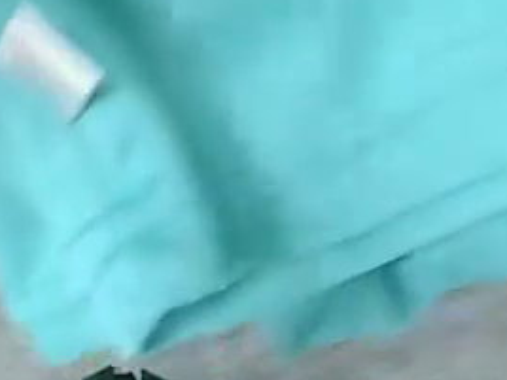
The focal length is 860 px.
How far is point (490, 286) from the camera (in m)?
0.166
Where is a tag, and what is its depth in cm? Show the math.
Pixel: (48, 63)
Opposite edges: (1, 26), (93, 99)
Size in pixels = √((93 − 1)² + (99 − 26)²) = 117 px
Physical size ≈ 2.0 cm
Depth = focal length × physical size / size in pixels = 860 × 2.0 / 117 = 14.7 cm
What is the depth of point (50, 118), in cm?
16.2
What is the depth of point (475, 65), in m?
0.143
